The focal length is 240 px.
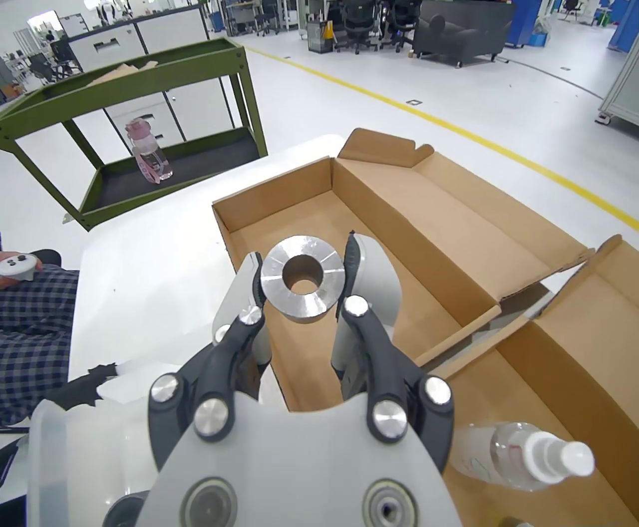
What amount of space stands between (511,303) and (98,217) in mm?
1008

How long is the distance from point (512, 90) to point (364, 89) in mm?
1438

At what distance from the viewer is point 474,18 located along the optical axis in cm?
223.5

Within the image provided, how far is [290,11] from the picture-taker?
4.18m

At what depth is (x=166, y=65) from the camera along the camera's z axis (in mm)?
533

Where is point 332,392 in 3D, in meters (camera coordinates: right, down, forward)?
(0.021, 0.144, 0.243)

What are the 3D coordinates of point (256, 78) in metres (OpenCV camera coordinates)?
(-0.683, -2.174, 2.885)

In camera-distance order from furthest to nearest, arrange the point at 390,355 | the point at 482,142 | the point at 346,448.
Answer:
the point at 482,142 → the point at 390,355 → the point at 346,448

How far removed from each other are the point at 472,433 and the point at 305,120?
2.24m

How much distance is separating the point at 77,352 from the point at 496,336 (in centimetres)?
49.7

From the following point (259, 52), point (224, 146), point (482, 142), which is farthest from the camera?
point (259, 52)

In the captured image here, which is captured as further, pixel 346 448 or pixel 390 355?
pixel 390 355

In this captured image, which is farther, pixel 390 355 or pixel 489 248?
pixel 489 248

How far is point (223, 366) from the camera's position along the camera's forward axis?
0.232 ft

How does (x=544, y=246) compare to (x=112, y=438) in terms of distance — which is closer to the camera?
(x=112, y=438)

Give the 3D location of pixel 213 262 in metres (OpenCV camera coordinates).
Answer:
(-0.155, 0.014, 0.376)

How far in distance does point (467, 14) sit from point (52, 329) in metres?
3.91

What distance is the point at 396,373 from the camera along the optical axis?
0.07m

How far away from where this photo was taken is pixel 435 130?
1.74m

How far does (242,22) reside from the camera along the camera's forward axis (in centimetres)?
428.1

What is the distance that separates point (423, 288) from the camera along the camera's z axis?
30.0 centimetres

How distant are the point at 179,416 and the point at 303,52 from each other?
14.980ft

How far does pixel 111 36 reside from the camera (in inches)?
42.42
